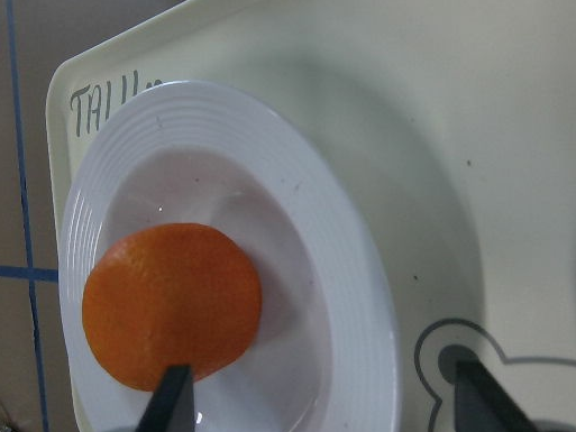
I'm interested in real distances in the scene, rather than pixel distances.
pixel 139,229 to pixel 544,42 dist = 21.1 centimetres
estimated 3D distance, pixel 328,178 to pixel 307,395 = 11.6 centimetres
pixel 544,42 observed depth = 17.4 centimetres
pixel 482,26 camera distance = 18.6 centimetres
straight-line distance pixel 125,212 to pixel 431,425 = 18.1 centimetres
far object pixel 307,395 vs pixel 431,425 = Pixel 307,395
lens-to-pixel 139,229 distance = 28.4 centimetres
